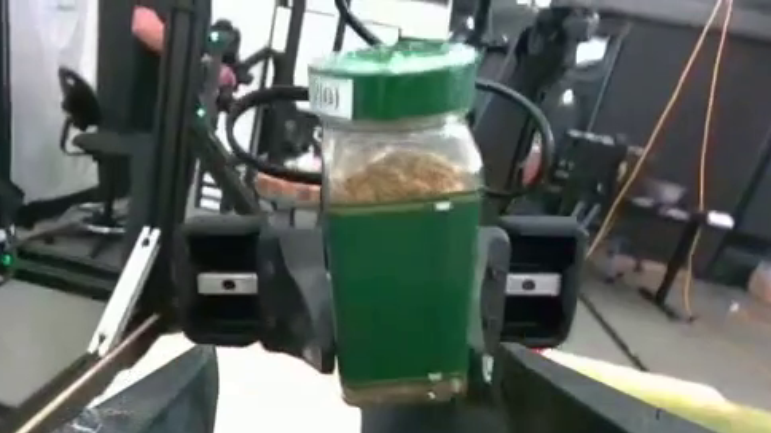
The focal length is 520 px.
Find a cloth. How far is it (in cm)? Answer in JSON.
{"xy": [287, 427], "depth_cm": 45.3}
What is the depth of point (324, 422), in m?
0.47
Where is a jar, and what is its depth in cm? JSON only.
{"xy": [391, 93], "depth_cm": 13.0}
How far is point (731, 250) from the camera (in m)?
4.42
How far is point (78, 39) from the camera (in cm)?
286.2
